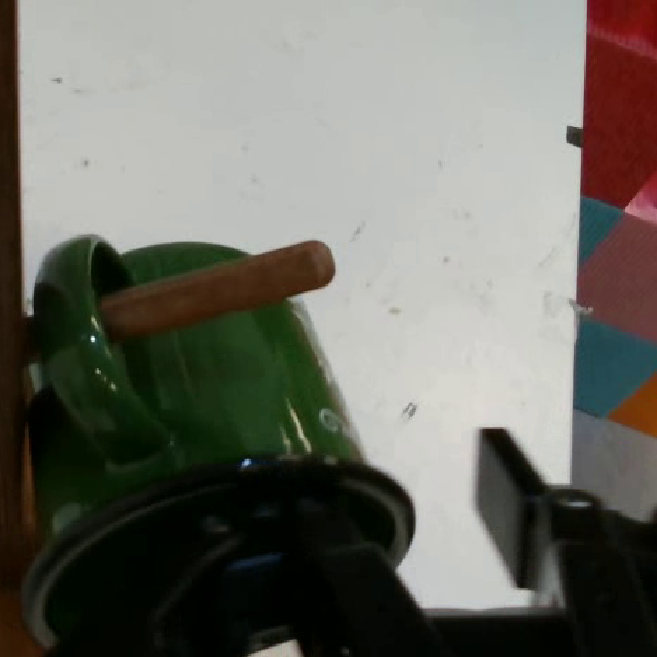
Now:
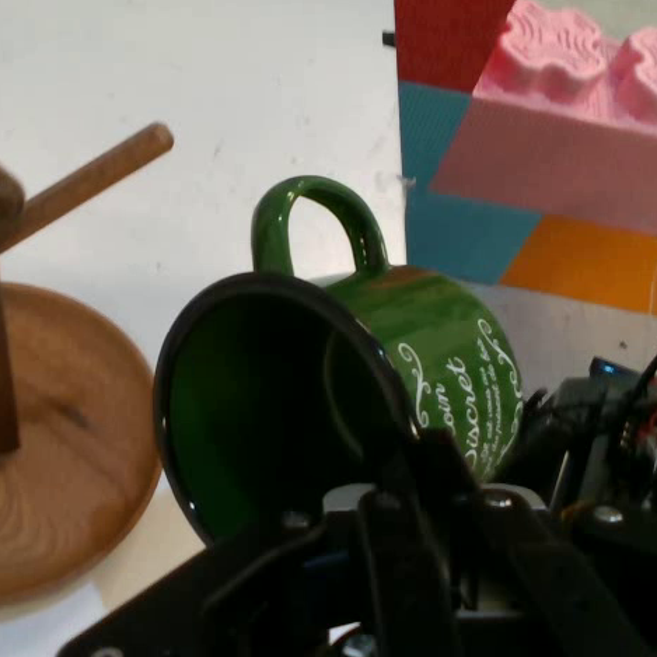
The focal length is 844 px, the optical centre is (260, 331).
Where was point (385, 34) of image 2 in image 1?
[570, 130]
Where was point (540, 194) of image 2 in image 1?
out of view
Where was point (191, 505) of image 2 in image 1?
out of view
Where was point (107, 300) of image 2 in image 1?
hidden
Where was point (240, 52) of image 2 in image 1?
[399, 123]
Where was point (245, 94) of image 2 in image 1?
[399, 172]
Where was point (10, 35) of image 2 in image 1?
[143, 63]
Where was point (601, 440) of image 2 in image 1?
out of view
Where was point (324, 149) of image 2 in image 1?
[485, 252]
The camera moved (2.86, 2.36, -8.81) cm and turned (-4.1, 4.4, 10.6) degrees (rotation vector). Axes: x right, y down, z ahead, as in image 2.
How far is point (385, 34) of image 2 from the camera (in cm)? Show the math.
In image 1: (570, 130)
Lens distortion: small
Corrected for the turn = (570, 130) rotated by (4.1, -4.4, -10.6) degrees = (457, 23)
Shift in x = 457 - 385 = 72 px
Pixels from centre = 457 - 260 = 197 px
Depth = (focal length · move right - pixels from centre · move ahead) / shift = (844 · 2.86 - 197 · (-8.81)) / 72 = (2413.84 - (-1735.57)) / 72 = 4149.41 / 72 = 57.6 cm
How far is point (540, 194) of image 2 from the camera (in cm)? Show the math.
In image 1: out of view, so can't triangulate
Estimated depth ≈ 110.1 cm
